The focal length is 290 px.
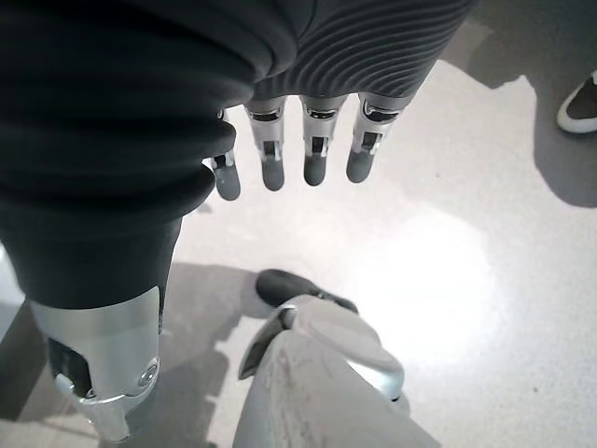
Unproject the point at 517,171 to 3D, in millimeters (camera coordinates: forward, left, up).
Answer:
(513, -399, 99)

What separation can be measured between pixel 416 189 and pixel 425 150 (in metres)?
0.074

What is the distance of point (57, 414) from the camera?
1.650 feet

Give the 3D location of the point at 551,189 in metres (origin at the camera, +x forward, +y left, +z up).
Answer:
(0.506, -0.456, 0.066)

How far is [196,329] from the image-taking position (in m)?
0.518

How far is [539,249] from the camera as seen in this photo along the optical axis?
1.626ft

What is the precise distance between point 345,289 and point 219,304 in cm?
22.9

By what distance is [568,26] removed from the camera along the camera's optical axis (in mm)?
538

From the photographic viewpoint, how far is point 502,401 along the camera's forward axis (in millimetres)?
472

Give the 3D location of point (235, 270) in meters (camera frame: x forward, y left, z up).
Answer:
(0.525, 0.108, -0.081)

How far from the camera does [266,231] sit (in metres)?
0.530

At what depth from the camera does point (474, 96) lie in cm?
53.3

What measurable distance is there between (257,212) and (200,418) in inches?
14.82

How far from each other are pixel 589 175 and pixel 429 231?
0.301 meters

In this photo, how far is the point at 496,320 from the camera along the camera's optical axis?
1.597 ft

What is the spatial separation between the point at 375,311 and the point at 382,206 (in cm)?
18.6

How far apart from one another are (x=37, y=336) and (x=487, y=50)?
96.7cm

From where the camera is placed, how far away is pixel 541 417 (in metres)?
0.465
